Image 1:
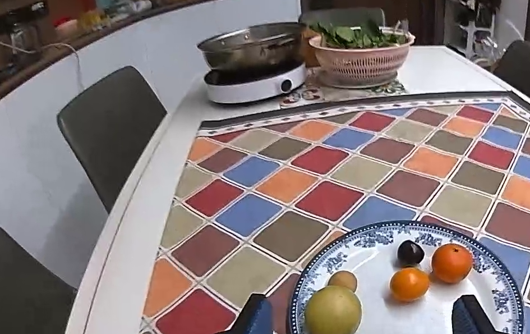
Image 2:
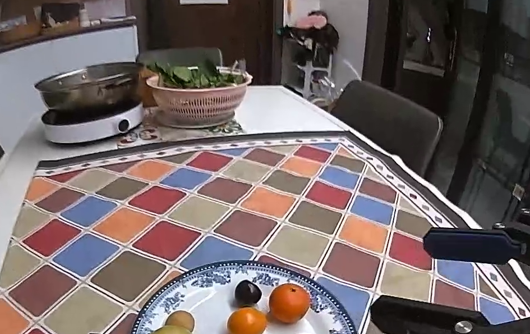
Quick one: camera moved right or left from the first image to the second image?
right

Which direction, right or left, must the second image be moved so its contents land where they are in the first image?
right

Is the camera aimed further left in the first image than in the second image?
yes

